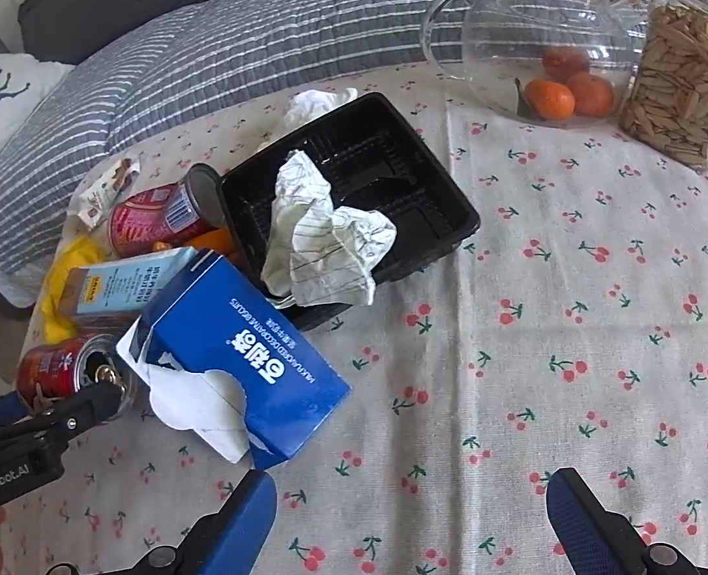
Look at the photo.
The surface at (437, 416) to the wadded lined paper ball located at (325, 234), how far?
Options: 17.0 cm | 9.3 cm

9.3 cm

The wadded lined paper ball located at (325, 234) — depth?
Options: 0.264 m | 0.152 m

0.152 m

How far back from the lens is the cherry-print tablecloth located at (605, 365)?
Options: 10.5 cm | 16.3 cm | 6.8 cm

16.3 cm

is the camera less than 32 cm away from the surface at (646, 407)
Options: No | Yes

Yes

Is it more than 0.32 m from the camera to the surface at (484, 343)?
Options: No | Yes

No

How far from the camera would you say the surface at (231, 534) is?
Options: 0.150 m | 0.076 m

0.076 m

